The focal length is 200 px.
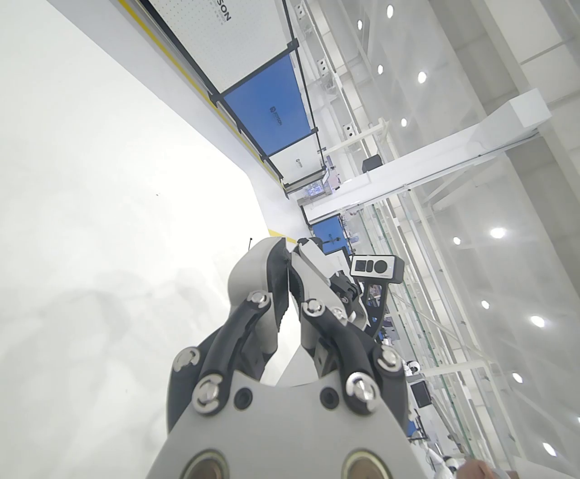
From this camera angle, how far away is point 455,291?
3872mm

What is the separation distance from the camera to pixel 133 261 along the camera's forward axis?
0.223m

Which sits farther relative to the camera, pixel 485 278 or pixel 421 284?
pixel 421 284

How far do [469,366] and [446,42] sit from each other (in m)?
5.151

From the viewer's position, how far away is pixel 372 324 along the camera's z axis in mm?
250

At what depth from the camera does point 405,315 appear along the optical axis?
14.133 ft

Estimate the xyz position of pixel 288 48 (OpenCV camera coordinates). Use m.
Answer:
(0.038, -1.313, 1.378)

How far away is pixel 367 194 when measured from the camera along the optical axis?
10.073 ft

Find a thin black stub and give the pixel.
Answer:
(251, 241)

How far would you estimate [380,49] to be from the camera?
3522mm

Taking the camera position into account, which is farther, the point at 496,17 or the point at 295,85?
the point at 496,17

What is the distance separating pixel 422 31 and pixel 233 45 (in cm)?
325.5

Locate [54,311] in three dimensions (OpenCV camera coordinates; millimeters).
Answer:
(-173, 53, 153)

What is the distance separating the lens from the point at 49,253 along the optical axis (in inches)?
6.30

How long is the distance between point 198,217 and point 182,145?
0.142 m

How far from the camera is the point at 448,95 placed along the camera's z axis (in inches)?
112.63

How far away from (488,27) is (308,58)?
2513 millimetres

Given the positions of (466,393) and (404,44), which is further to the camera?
(466,393)
